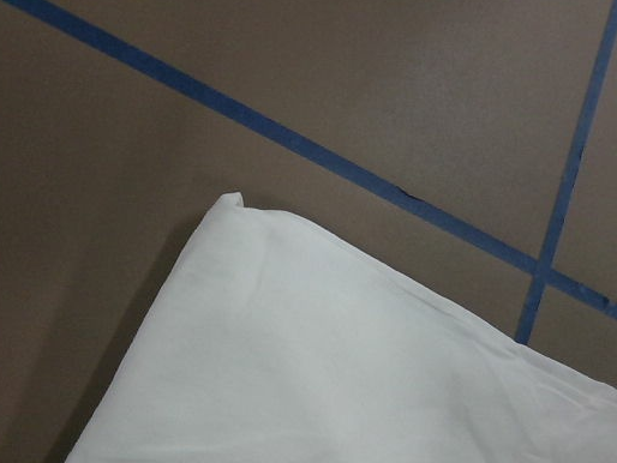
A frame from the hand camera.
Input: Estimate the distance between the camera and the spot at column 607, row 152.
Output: Looks like 36.1 cm.
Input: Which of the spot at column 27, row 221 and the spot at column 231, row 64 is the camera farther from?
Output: Looks like the spot at column 231, row 64.
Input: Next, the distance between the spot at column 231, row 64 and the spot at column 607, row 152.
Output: 24.3 cm or so.
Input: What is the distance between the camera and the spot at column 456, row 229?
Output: Roughly 32.0 cm.
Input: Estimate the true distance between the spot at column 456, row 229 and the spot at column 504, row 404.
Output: ~10.0 cm
